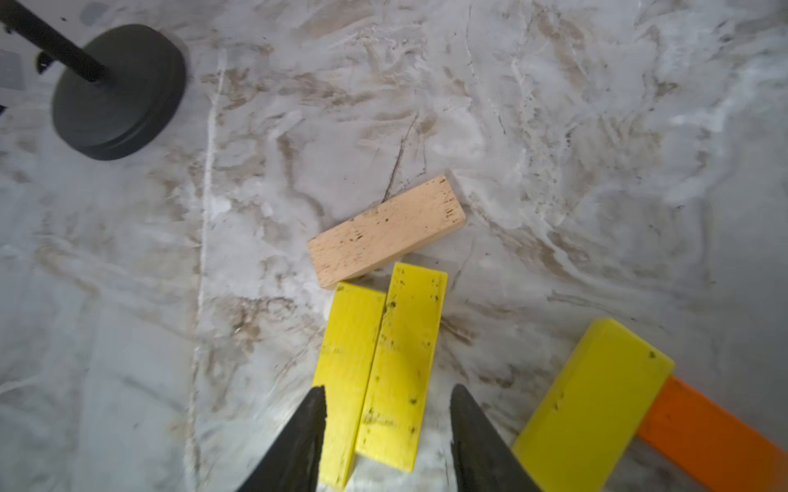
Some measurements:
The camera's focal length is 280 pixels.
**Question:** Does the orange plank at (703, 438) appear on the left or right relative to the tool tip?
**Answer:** Right.

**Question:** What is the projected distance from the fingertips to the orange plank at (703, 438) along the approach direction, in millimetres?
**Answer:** 7 millimetres.

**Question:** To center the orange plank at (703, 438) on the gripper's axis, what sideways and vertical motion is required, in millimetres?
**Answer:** Right by 130 millimetres, down by 31 millimetres.

